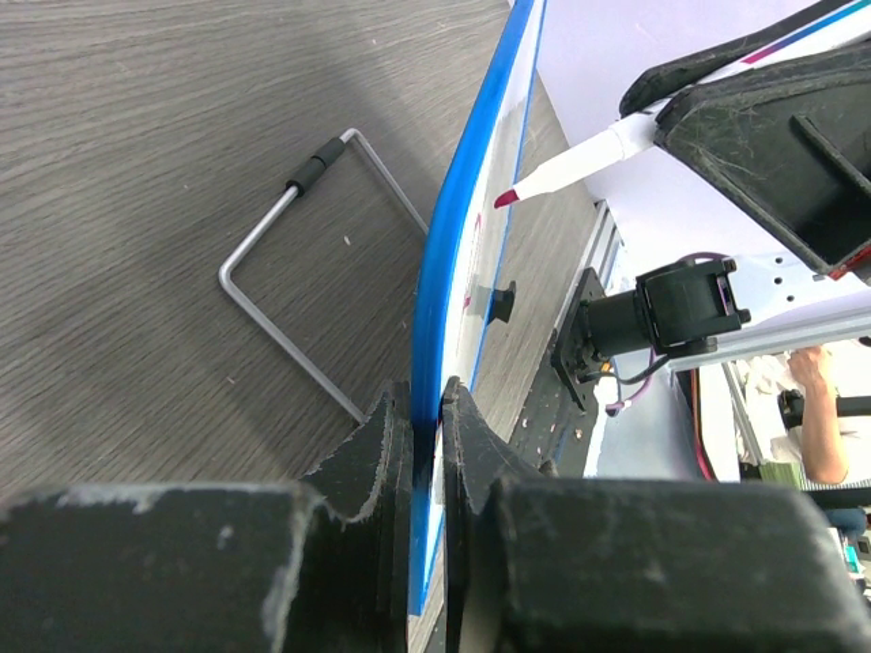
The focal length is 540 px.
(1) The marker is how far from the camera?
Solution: Around 141 mm
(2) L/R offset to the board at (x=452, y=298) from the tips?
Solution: 6 mm right
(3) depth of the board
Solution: Around 106 mm
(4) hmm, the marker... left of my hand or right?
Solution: Right
